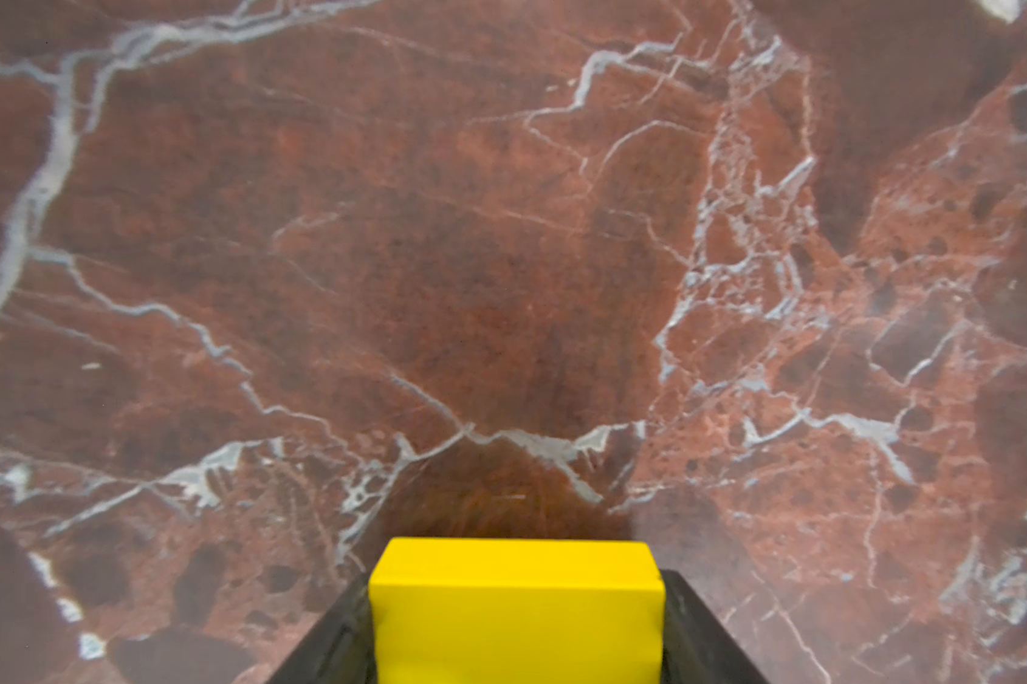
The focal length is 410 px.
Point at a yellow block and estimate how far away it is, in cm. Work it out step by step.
Location: (518, 626)
Opposite edges: (374, 624), (662, 628)
Span in pixels = √((662 - 374)² + (628 - 624)²) = 288 px
Actual span ≈ 5.9 cm
Distance from the camera = focal length × actual span / span in pixels = 410 × 5.9 / 288 = 8.4 cm
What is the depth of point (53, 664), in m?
0.097
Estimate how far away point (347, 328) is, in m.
0.098
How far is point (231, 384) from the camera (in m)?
0.097
